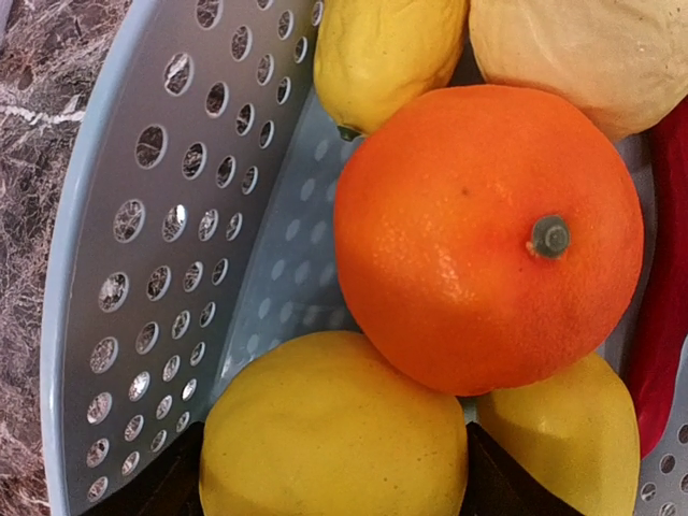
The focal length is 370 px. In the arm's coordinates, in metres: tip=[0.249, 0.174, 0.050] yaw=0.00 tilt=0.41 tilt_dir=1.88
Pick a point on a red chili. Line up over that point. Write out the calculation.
Red chili: at (650, 344)
Spot straight below the gripper: (348, 395)
Error right in the image ≈ 0.114 m
Error up in the image ≈ 0.020 m
Image right, in the arm's axes = (cos(yaw), sin(yaw)) = (cos(0.00), sin(0.00)) = (1.000, 0.000)
Image up, in the arm's axes = (-sin(yaw), cos(yaw)) = (0.000, 1.000)
Move = error right × image right + error up × image up = 0.114 × (1.000, 0.000) + 0.020 × (0.000, 1.000) = (0.114, 0.020) m
New position = tip + move = (0.249, 0.174) + (0.114, 0.020) = (0.363, 0.194) m
Length of the move = √(0.114² + 0.020²) = 0.116 m
Lined up before the move (within 0.02 m)? 0.116 ≥ 0.02, so no
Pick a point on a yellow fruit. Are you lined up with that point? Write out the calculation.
Yellow fruit: at (318, 430)
Spot straight below the gripper: (348, 395)
Error right in the image ≈ 0.000 m
Error up in the image ≈ 0.019 m, after correcting for the viewing angle (in raw pixels, the point is below the landing spot)
Image right, in the arm's axes = (cos(yaw), sin(yaw)) = (cos(0.00), sin(0.00)) = (1.000, 0.000)
Image up, in the arm's axes = (-sin(yaw), cos(yaw)) = (0.000, 1.000)
Move = error right × image right + error up × image up = 0.000 × (1.000, 0.000) + 0.019 × (0.000, 1.000) = (0.000, 0.019) m
New position = tip + move = (0.249, 0.174) + (0.000, 0.019) = (0.249, 0.193) m
Length of the move = √(0.000² + 0.019²) = 0.019 m
Lined up (within 0.02 m)? 0.019 < 0.02, so yes
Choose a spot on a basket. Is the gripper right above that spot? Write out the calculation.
Basket: at (191, 253)
Spot straight below the gripper: (348, 395)
Error right in the image ≈ -0.035 m
Error up in the image ≈ 0.054 m
Image right, in the arm's axes = (cos(yaw), sin(yaw)) = (cos(0.00), sin(0.00)) = (1.000, 0.000)
Image up, in the arm's axes = (-sin(yaw), cos(yaw)) = (0.000, 1.000)
Move = error right × image right + error up × image up = -0.035 × (1.000, 0.000) + 0.054 × (0.000, 1.000) = (-0.035, 0.054) m
New position = tip + move = (0.249, 0.174) + (-0.035, 0.054) = (0.214, 0.228) m
Length of the move = √((-0.035)² + 0.054²) = 0.064 m
Lined up (within 0.02 m)? 0.064 ≥ 0.02, so no
